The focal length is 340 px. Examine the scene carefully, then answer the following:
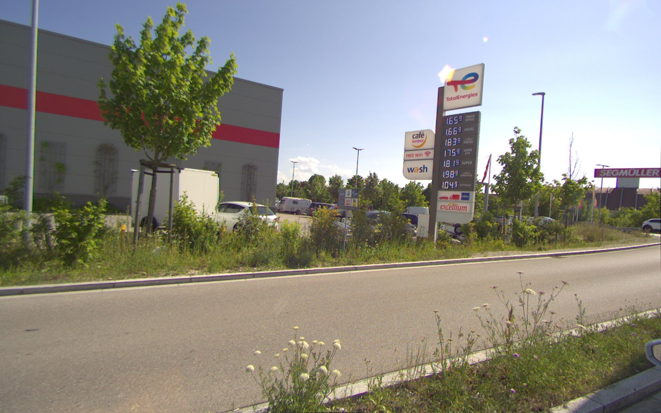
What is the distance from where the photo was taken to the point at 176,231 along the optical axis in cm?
877

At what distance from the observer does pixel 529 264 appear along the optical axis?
8.55 metres

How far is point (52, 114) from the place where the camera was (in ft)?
59.0

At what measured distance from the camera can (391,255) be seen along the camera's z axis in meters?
8.68

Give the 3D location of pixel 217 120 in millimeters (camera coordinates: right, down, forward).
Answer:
(-2881, -2117, 8416)

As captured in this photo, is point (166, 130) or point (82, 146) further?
point (82, 146)

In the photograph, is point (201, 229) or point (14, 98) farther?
point (14, 98)

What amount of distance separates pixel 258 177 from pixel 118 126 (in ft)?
51.7

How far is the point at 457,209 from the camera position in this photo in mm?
11973

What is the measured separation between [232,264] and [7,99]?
18748 millimetres

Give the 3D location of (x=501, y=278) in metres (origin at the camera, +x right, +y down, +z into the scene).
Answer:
(3.38, 1.34, 6.81)

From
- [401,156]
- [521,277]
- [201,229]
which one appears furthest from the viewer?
[401,156]

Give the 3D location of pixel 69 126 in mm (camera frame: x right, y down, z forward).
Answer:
(-14236, -4299, 18323)

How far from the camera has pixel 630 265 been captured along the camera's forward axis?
30.1ft

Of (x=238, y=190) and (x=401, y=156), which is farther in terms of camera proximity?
(x=238, y=190)

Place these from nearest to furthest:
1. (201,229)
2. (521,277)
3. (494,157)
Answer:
(521,277), (201,229), (494,157)

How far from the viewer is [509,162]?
16.3m

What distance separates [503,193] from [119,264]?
15.8m

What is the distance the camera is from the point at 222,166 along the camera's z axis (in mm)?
22365

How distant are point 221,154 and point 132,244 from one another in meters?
15.9

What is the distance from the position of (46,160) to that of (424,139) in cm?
1929

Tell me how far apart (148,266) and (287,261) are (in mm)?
2641

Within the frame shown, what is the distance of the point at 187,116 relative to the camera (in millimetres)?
7173
